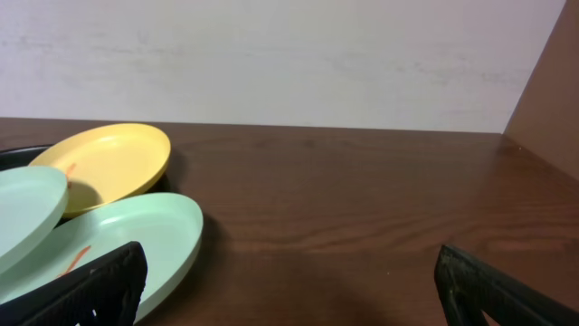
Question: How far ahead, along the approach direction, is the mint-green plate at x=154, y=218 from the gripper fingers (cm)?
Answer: 19.6 centimeters

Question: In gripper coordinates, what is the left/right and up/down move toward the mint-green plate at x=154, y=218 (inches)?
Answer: 5.8 inches to the left, 4.8 inches down

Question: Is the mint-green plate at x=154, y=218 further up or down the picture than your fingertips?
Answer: up

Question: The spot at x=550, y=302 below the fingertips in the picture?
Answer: yes

